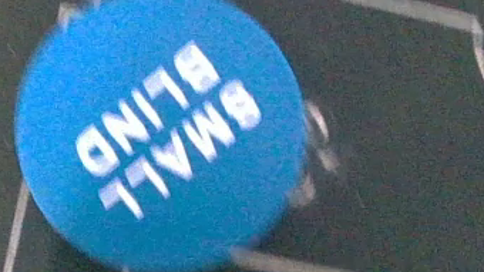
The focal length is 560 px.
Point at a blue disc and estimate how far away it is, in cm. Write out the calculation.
Position in the image: (160, 133)
Edge pixels: (42, 209), (282, 56)
Apparent size = √((282 - 42)² + (209 - 56)²) = 285 px
Physical size ≈ 4.8 cm
Depth = focal length × physical size / apparent size = 560 × 4.8 / 285 = 9.4 cm
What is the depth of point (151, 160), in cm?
9.5
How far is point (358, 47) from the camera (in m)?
0.099
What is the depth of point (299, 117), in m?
0.095
